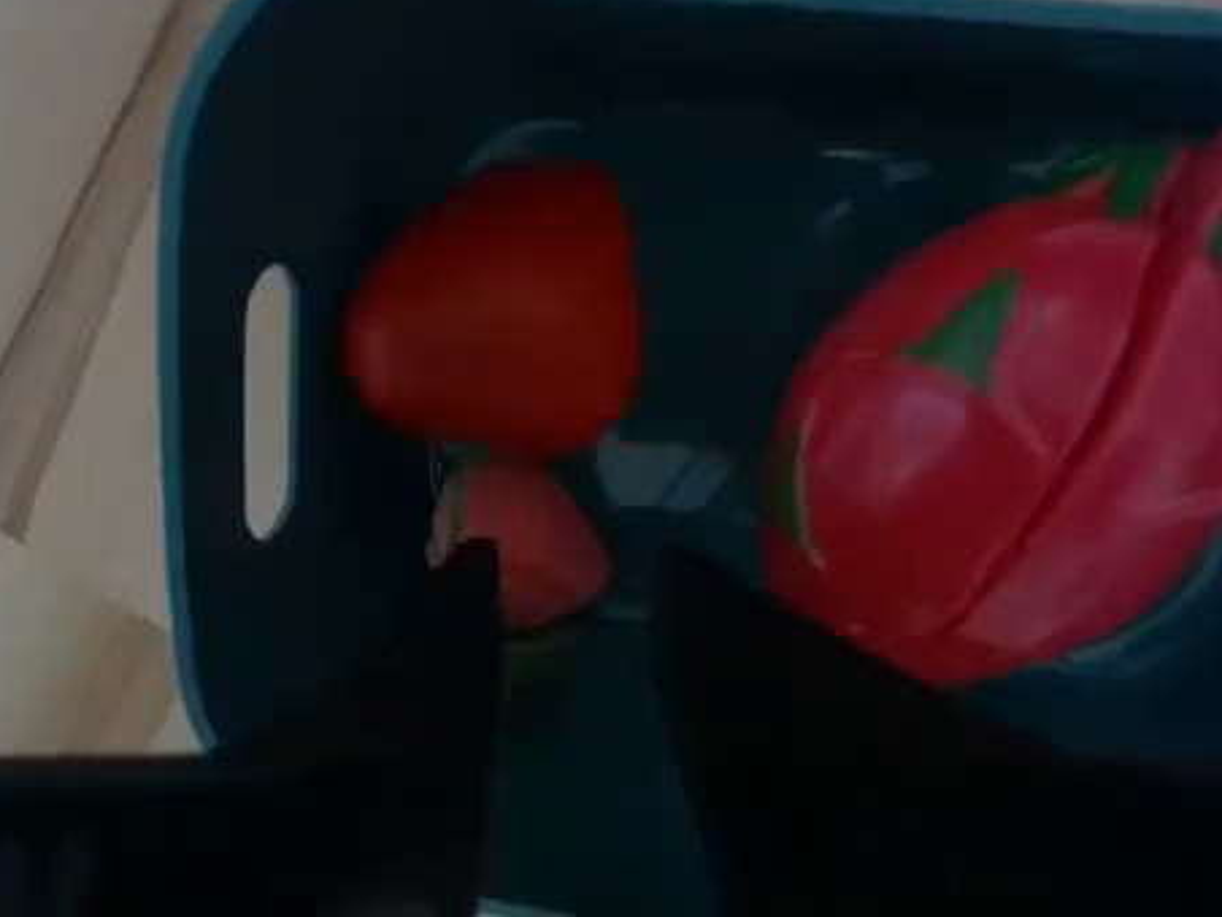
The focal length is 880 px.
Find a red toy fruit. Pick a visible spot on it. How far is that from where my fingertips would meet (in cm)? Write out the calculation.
Where the fingertips would meet: pixel (576, 591), depth ≈ 11.0 cm
Red toy fruit: pixel (493, 317), depth ≈ 10.9 cm
Ahead = object depth - fingertip depth = 10.9 - 11.0 = -0.1 cm
Right of the fingertips ≈ -1.0 cm
Down from the fingertips ≈ -3.4 cm
Straight-line distance = √(ahead² + right² + down²) = √((-0.1)² + (-1.0)² + (-3.4)²) = 3.5 cm
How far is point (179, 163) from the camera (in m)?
0.080
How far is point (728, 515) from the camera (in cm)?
14.1
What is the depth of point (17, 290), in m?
0.152
